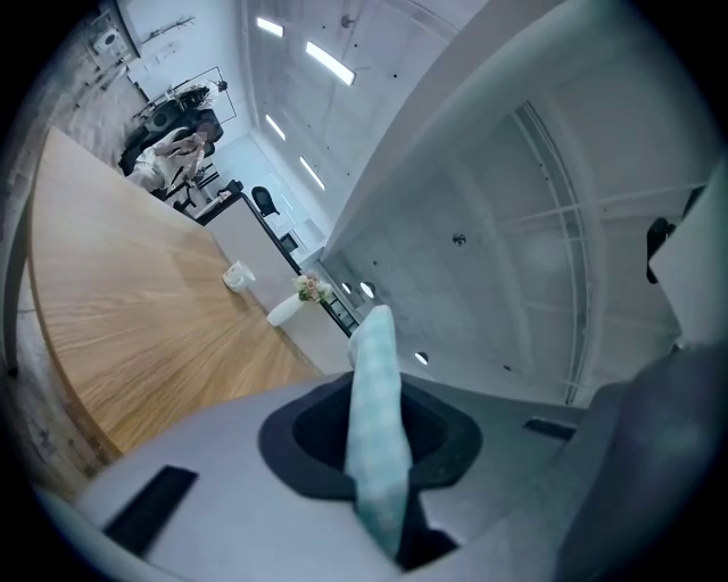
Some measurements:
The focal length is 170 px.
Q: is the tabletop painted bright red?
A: no, it's a light brown wood grain.
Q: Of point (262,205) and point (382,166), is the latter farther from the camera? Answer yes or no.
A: yes
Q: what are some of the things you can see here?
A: wooden table, flowers in a white vase, white cup, ceiling lights, checkered fabric item
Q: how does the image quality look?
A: it's a fisheye view with dark corners, a cool tint and a bit of softness.
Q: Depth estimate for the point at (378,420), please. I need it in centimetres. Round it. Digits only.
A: 8
